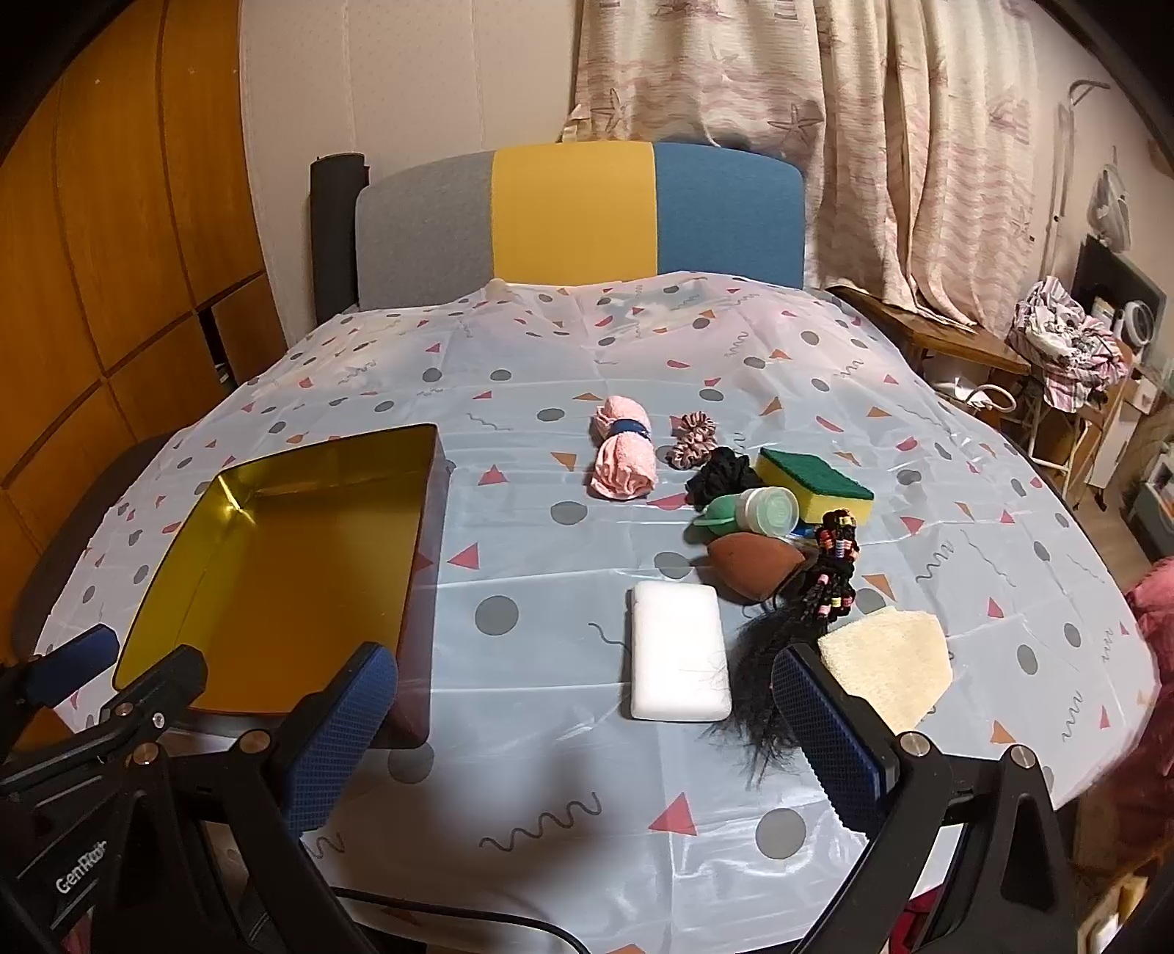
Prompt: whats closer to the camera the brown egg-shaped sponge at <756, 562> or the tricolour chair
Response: The brown egg-shaped sponge is nearer the lens.

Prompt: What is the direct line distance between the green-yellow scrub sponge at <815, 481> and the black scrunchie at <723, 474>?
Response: About 7.9 cm.

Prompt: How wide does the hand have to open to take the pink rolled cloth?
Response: Probably around 5.0 cm.

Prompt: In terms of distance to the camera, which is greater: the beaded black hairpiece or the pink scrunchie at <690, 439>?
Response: That would be the pink scrunchie.

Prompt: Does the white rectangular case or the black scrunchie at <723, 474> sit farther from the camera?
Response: I'd go with the black scrunchie.

